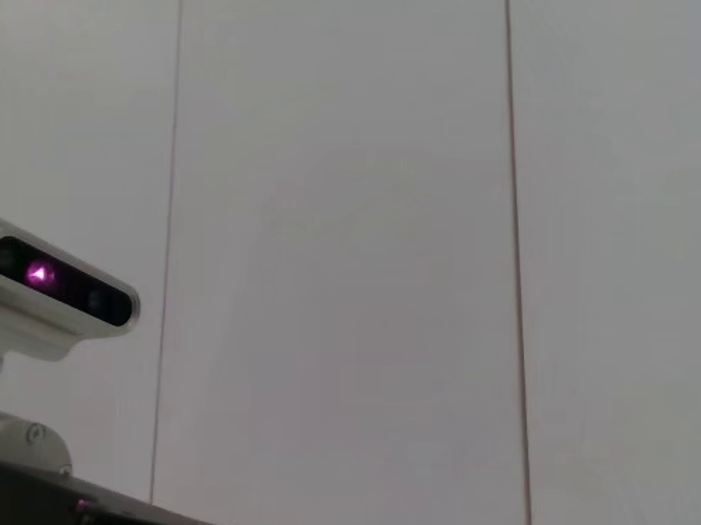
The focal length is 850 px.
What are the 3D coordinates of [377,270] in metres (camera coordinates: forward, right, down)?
(0.664, 0.021, 0.007)

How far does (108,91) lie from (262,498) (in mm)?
487

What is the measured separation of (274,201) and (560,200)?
26.7 cm

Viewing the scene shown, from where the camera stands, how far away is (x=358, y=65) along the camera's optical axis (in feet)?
2.349

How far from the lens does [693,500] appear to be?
49.5cm

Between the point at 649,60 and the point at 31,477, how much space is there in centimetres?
45.0

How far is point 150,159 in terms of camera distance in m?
0.866

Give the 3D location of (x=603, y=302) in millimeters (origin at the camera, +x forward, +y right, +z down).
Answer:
(549, 161, 25)

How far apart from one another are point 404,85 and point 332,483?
315 millimetres

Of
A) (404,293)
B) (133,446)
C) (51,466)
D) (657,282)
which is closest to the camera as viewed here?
(51,466)

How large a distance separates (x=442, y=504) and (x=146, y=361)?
0.343 meters

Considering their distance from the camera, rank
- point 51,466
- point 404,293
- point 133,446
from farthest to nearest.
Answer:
point 133,446, point 404,293, point 51,466

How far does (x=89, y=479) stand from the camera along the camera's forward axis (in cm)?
82.8

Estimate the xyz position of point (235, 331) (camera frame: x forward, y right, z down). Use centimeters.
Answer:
(74.6, -10.0, 6.0)

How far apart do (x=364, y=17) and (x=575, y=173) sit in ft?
0.817

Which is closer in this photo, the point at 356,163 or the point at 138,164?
the point at 356,163

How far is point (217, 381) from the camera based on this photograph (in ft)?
2.453

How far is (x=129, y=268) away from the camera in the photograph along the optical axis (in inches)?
33.61

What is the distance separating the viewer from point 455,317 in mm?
614

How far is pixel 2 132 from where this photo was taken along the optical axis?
105.8 centimetres

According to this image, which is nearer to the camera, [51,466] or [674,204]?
[51,466]

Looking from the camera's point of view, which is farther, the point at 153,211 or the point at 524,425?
the point at 153,211

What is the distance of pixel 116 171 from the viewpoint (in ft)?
2.939
